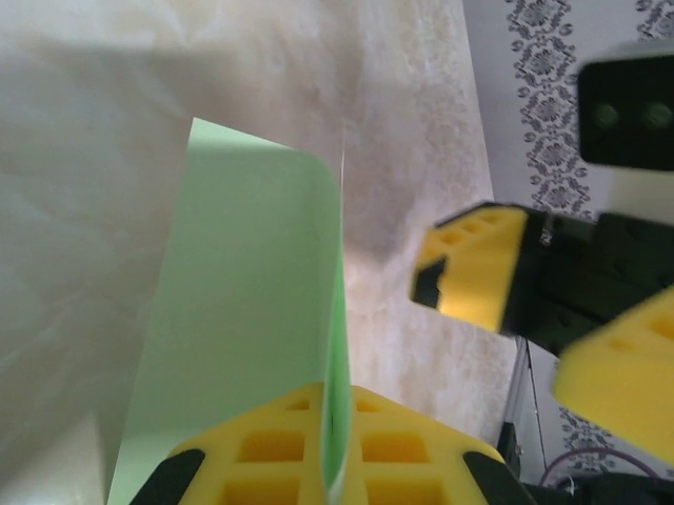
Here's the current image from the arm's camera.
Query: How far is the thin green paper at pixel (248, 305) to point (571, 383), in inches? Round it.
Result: ~4 inches
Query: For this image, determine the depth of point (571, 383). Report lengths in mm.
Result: ~101 millimeters
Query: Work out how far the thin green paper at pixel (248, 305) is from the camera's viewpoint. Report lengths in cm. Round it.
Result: ~13 centimeters
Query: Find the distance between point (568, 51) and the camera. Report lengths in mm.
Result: ~511 millimeters
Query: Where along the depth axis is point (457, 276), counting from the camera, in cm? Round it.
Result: ~17 centimeters
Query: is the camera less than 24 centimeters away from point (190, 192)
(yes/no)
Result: yes
